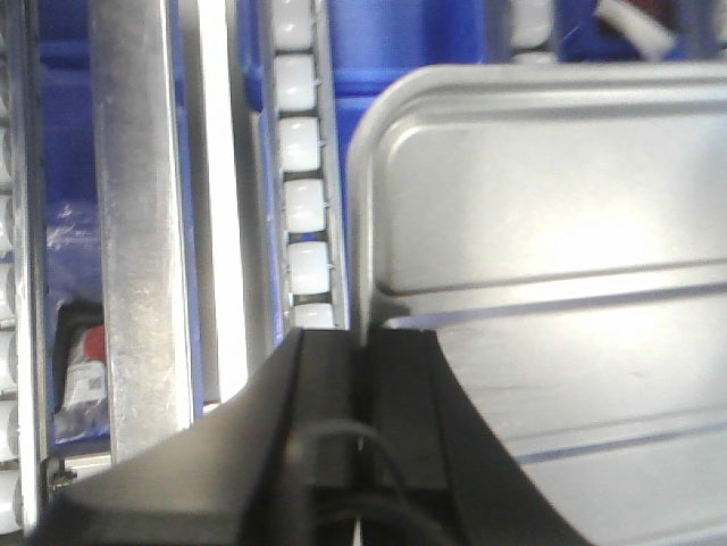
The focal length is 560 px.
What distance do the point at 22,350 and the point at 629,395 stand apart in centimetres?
30.1

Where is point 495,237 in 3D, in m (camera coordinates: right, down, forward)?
(0.035, -0.003, 0.134)

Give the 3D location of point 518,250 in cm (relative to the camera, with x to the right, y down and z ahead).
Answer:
(4.1, 0.1, 13.6)

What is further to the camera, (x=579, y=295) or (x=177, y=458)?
(x=579, y=295)

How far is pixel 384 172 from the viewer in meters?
0.125

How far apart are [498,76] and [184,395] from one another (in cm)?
20.9

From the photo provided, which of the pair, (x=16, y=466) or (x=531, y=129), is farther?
(x=16, y=466)

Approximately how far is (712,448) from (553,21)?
30.2 centimetres

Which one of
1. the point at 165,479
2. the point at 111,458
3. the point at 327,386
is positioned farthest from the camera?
the point at 111,458

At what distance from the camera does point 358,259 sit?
12.3 centimetres

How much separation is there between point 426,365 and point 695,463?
0.355 ft

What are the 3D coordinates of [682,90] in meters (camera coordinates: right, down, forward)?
(0.080, -0.038, 0.137)

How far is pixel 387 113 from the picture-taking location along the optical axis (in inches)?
4.71

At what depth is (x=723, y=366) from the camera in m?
0.155

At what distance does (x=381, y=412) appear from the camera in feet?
0.278

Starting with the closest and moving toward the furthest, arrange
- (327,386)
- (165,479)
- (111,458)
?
1. (165,479)
2. (327,386)
3. (111,458)

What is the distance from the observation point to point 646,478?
0.153 m

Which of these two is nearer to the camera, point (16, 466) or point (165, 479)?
point (165, 479)

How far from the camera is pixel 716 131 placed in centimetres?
14.5

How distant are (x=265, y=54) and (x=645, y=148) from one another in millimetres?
244

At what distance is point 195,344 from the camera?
0.275 meters

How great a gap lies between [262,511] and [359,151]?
79 millimetres

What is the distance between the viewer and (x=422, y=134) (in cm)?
12.7
